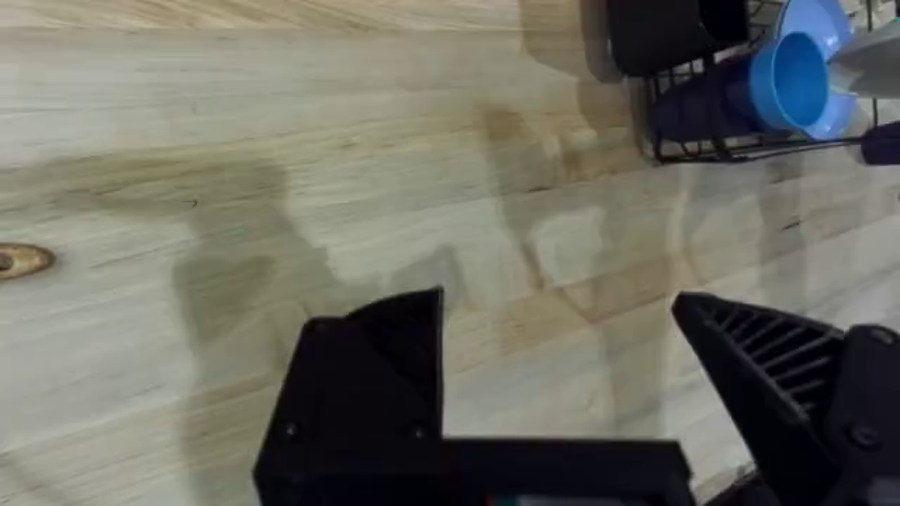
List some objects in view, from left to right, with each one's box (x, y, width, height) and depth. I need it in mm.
- black plastic container: [608, 0, 142, 76], 411 mm
- black wire dish rack: [644, 0, 235, 164], 461 mm
- blue cup: [650, 32, 178, 110], 442 mm

